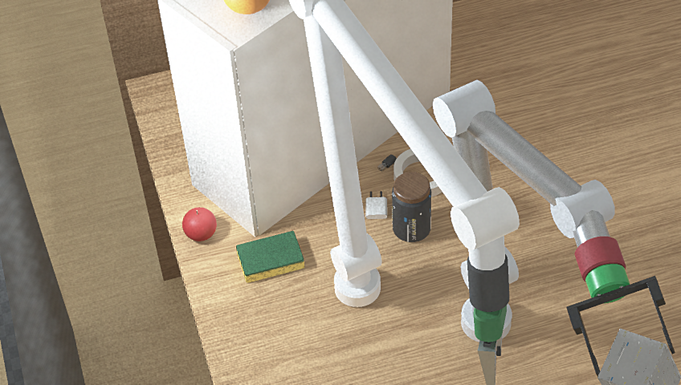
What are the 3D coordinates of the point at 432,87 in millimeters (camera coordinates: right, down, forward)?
(179, -206, 2730)

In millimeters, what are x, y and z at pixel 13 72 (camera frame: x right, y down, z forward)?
(-937, -344, 4008)

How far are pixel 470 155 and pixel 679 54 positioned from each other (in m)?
0.870

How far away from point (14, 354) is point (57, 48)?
2378 millimetres

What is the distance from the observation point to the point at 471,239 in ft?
5.971

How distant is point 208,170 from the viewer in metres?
2.560

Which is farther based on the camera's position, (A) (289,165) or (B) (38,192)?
(B) (38,192)

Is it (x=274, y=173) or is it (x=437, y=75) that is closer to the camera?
(x=274, y=173)

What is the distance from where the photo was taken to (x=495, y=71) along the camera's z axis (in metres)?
2.826

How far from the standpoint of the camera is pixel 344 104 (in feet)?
7.134

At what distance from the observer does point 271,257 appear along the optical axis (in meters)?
2.507

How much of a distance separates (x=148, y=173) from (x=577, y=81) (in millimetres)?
1013

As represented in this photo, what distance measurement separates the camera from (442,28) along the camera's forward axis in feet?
8.646

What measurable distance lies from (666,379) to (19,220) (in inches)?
46.53

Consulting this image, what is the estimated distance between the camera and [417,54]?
8.601ft

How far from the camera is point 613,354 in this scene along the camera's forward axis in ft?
6.284

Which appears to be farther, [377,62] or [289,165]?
[289,165]
